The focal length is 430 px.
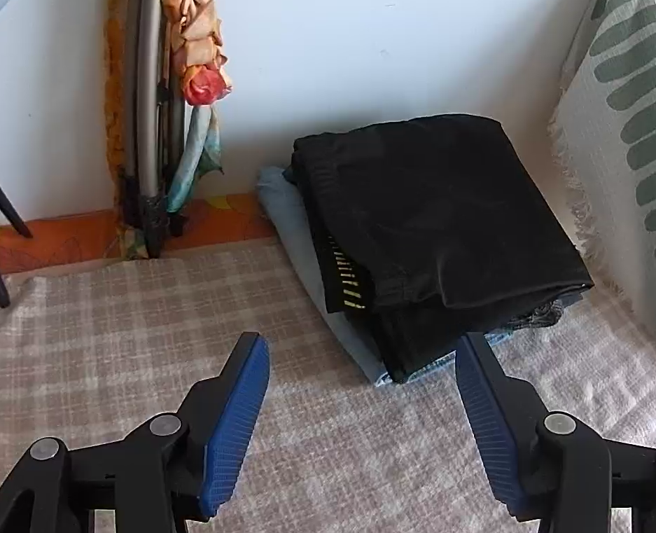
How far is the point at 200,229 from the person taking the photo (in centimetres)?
44.5

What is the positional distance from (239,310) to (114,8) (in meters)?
0.288

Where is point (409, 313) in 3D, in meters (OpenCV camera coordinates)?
(0.056, 0.033, 0.295)

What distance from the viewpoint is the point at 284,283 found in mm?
409

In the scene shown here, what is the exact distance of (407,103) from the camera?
49.0 cm

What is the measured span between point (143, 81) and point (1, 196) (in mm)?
196

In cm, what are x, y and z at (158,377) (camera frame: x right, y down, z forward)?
(-13.5, 8.9, 31.6)

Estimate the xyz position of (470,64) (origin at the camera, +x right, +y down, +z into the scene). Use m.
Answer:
(0.175, -0.250, 0.474)

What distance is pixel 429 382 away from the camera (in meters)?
0.357

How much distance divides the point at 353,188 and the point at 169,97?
0.566 feet

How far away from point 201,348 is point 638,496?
0.331 metres

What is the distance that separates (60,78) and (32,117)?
0.050 metres

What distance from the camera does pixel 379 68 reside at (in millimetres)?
441

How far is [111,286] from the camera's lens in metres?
0.364

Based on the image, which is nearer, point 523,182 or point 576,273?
point 576,273

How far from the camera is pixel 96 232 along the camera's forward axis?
0.412m

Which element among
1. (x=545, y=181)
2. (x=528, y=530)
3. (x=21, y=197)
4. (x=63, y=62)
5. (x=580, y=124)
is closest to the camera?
(x=528, y=530)

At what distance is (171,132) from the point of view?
0.346 m

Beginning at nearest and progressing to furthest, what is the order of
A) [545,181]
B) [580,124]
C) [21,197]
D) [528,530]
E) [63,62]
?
1. [528,530]
2. [63,62]
3. [21,197]
4. [580,124]
5. [545,181]

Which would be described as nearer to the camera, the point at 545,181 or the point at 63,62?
the point at 63,62

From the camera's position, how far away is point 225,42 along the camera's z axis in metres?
0.360

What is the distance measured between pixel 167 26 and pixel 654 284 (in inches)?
24.91
